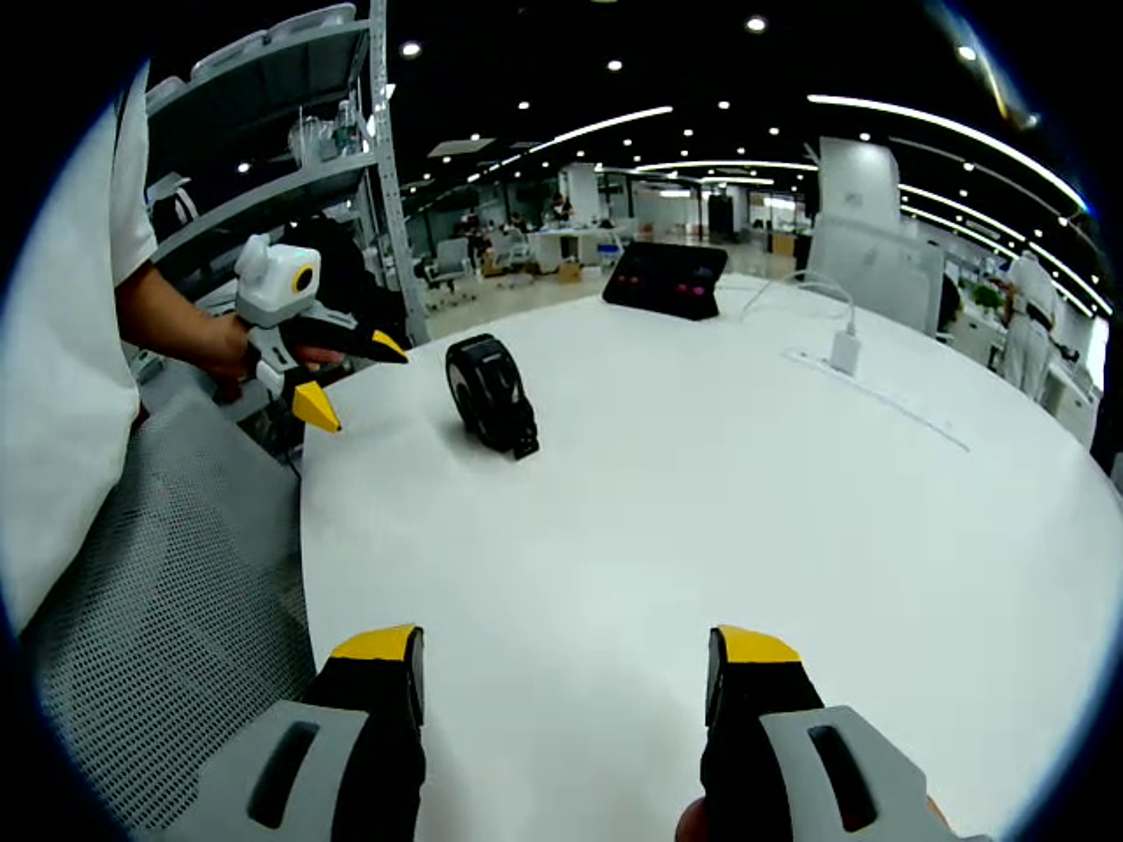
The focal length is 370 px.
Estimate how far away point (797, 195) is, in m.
3.521
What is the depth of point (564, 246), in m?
4.356
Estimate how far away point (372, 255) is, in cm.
100.4
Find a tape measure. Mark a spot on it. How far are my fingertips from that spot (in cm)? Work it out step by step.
Where the fingertips would meet: at (576, 615), depth ≈ 12.5 cm
Tape measure: at (488, 393), depth ≈ 28.5 cm
Forward = object depth - fingertip depth = 28.5 - 12.5 = 16.0 cm
Right of the fingertips ≈ -6.4 cm
Down from the fingertips ≈ -10.2 cm
Straight-line distance = sqrt(forward^2 + right^2 + down^2) = sqrt(16.0^2 + (-6.4)^2 + (-10.2)^2) = 20.0 cm
